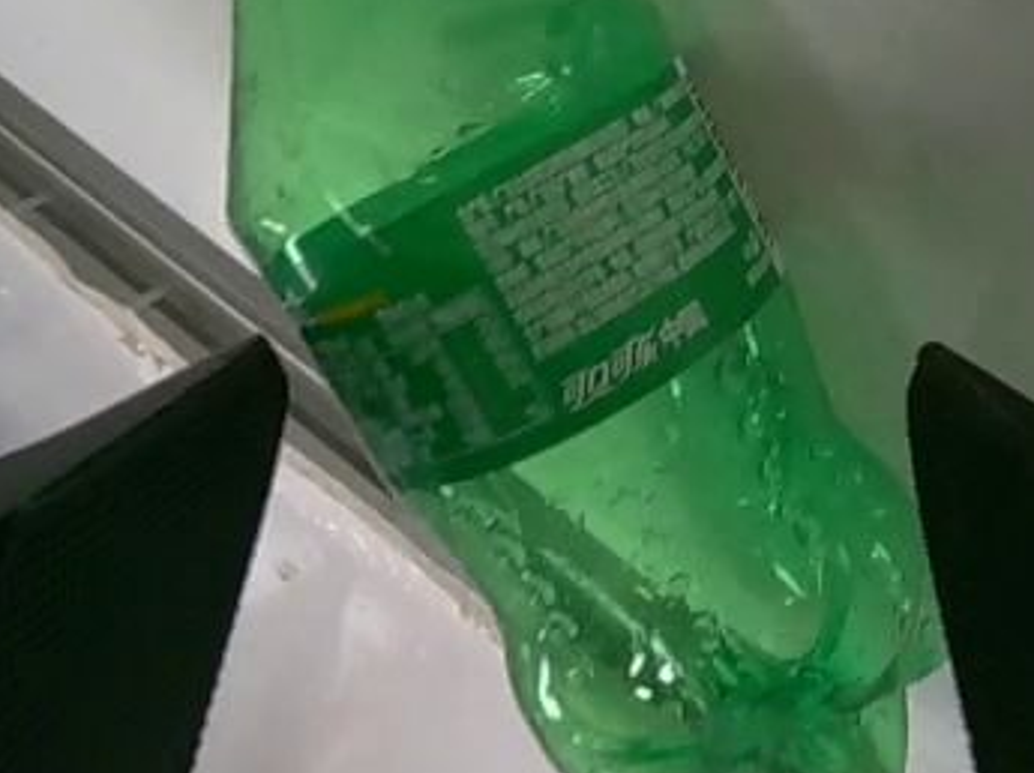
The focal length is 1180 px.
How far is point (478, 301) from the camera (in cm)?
13.2
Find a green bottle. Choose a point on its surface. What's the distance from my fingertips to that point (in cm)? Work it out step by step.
Where the fingertips would meet: at (592, 370), depth ≈ 14.9 cm
Green bottle: at (493, 205), depth ≈ 13.2 cm
Forward = object depth − fingertip depth = 13.2 − 14.9 = -1.7 cm
Right of the fingertips ≈ -1.0 cm
Down from the fingertips ≈ -2.0 cm
Total distance = √(forward² + right² + down²) = √((-1.7)² + (-1.0)² + (-2.0)²) = 2.8 cm
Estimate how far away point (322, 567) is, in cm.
30.4
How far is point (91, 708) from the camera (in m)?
0.101
